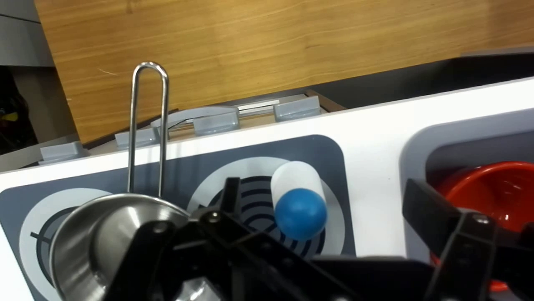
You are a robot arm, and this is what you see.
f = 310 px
the blue cap at pixel (301,214) width = 27 mm
